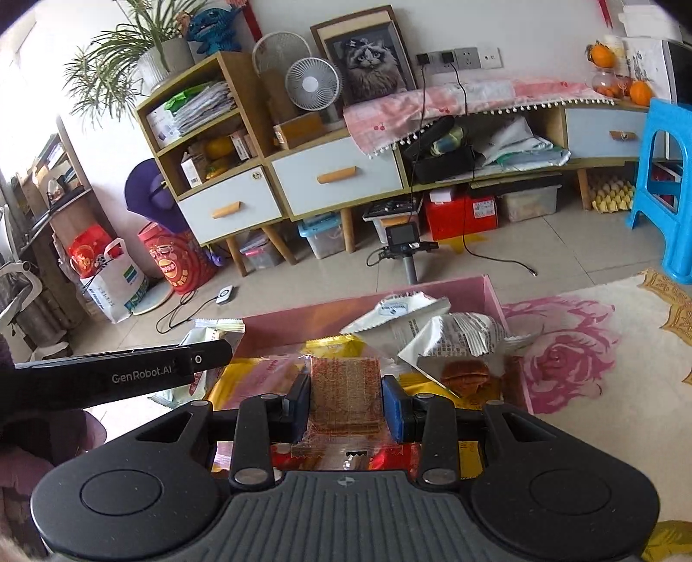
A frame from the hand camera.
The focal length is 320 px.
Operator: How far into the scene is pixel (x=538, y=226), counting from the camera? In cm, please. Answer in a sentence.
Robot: The distance from the camera to pixel (x=538, y=226) is 89.5cm.
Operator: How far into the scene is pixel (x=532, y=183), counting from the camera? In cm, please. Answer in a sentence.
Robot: The distance from the camera to pixel (x=532, y=183) is 84.4cm.
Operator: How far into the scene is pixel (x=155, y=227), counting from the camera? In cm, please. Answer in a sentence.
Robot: The distance from the camera to pixel (x=155, y=227) is 115.1cm.
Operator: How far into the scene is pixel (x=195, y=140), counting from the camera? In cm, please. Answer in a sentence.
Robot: The distance from the camera to pixel (x=195, y=140) is 99.7cm.
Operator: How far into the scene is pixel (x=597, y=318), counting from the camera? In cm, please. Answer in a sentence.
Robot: The distance from the camera to pixel (x=597, y=318) is 22.1cm.
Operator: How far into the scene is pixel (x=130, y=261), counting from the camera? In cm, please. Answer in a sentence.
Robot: The distance from the camera to pixel (x=130, y=261) is 139.3cm.
